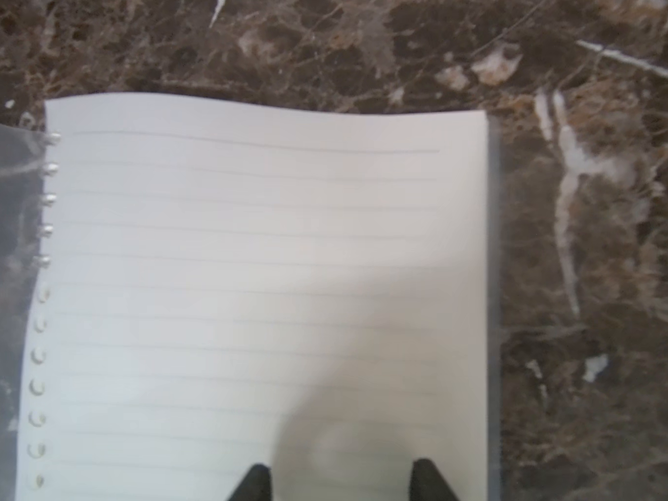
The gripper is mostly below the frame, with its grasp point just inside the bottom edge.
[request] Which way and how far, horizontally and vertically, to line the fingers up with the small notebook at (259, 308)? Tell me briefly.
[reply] Just 1.0 inches left and 1.4 inches up.
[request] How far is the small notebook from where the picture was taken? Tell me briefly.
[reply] Approximately 4.1 inches.
